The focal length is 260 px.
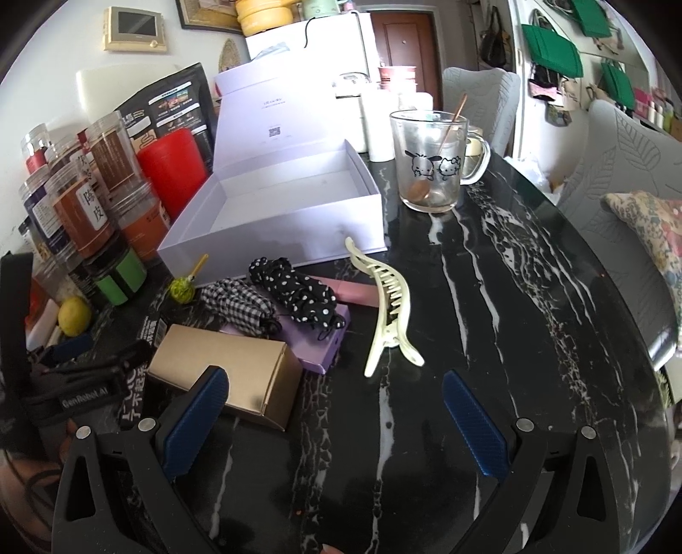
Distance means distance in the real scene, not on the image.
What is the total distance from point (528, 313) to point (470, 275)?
6.2 cm

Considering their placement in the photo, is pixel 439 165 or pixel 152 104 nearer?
pixel 439 165

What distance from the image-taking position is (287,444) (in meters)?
0.138

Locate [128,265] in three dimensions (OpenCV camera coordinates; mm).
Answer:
(-258, -32, 252)

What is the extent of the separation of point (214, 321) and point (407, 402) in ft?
0.572

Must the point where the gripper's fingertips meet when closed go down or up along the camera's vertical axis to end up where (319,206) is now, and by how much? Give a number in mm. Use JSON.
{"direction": "up", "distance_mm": 105}

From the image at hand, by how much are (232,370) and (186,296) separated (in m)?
0.138

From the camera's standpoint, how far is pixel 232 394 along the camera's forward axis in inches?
4.93

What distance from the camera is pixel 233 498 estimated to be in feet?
0.371

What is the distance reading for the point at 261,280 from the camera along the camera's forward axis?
7.71 inches

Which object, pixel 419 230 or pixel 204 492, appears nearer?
pixel 204 492

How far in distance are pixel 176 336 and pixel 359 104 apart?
1.475 feet

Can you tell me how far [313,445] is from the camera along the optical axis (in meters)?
0.136

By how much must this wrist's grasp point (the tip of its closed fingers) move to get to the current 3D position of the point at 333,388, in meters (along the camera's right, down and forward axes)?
(-0.002, 0.026, 0.031)

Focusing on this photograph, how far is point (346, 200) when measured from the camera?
207mm

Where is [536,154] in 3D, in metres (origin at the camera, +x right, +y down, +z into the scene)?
(1.553, -1.049, 1.377)

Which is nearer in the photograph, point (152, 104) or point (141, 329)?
point (141, 329)

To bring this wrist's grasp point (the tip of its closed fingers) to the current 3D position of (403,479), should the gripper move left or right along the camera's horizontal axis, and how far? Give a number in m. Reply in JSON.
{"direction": "right", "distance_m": 0.036}

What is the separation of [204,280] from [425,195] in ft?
0.827

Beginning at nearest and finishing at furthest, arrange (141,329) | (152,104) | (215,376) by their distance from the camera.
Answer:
(215,376) < (141,329) < (152,104)

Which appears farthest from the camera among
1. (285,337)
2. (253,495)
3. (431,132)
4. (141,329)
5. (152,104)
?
(152,104)

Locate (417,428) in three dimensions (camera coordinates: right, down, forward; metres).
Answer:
(0.048, 0.080, 0.133)

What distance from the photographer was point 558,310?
0.161 metres

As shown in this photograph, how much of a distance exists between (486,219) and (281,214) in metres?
0.225

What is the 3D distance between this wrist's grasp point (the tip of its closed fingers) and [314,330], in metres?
0.049

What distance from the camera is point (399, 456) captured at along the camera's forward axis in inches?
4.85

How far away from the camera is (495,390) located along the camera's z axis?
13.6 centimetres
